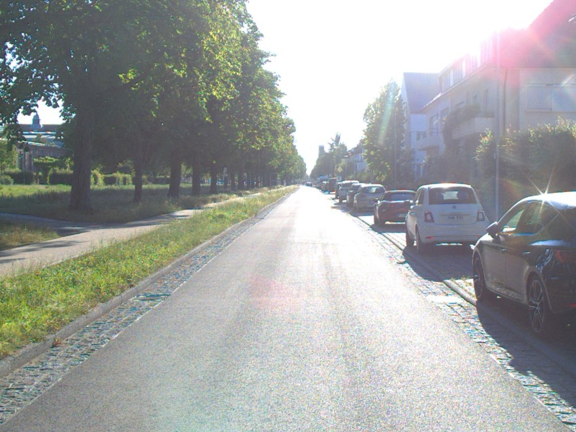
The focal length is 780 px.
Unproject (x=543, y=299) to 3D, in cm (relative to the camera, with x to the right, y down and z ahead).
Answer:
(265, 82, 806)

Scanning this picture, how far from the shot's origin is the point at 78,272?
40.6 feet

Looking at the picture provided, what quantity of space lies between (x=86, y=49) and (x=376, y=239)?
13.7 m

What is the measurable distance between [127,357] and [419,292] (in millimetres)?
5441

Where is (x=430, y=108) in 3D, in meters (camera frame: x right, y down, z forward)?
(11.23, -8.12, 61.10)

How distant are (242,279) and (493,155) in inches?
714

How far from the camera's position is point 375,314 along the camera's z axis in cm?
943

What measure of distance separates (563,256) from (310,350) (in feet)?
8.66

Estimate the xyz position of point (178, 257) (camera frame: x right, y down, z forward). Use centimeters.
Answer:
(-218, 80, 1579)

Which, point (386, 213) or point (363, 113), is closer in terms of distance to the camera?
point (386, 213)

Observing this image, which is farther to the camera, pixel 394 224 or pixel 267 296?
pixel 394 224

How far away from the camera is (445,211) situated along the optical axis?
56.3 feet

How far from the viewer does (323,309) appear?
9.84 metres

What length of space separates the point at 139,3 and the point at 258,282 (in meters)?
14.9

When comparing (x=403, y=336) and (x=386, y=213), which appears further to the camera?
(x=386, y=213)

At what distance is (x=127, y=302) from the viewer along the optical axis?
11.0 meters

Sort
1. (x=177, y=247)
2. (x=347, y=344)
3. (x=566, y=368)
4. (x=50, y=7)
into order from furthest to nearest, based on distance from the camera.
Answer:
(x=50, y=7), (x=177, y=247), (x=347, y=344), (x=566, y=368)

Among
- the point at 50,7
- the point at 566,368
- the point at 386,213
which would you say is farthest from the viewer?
the point at 386,213

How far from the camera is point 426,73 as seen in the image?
7772 cm

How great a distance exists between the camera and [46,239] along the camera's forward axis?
62.4 feet

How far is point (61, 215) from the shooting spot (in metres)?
27.4

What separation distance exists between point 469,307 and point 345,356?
3587 millimetres

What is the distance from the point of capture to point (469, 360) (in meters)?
7.09
